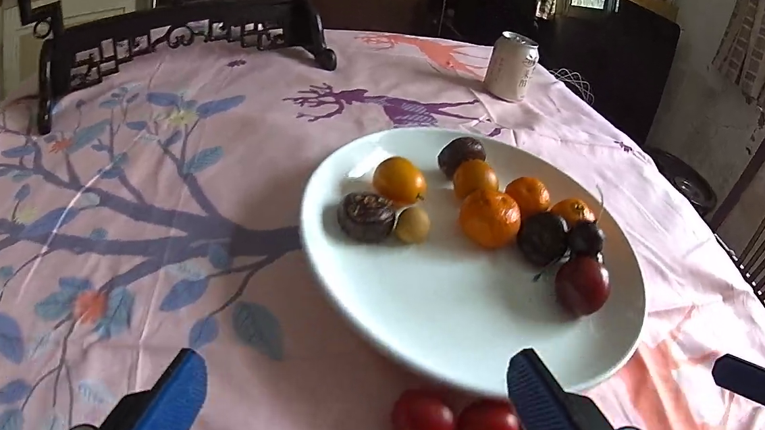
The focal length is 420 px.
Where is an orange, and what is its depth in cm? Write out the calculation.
Position in the image: (488, 213)
Endpoints: (482, 247), (496, 192)
Size in pixels = sqrt((496 - 482)^2 + (247 - 192)^2) = 57 px
True size ≈ 4.0 cm
Distance = focal length * true size / size in pixels = 420 * 4.0 / 57 = 29.5 cm
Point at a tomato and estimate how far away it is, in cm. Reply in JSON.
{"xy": [488, 426], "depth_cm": 17.8}
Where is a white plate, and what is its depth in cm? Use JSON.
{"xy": [450, 308], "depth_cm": 25.2}
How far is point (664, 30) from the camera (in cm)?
106.4
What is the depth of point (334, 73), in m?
0.52
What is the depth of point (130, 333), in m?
0.21
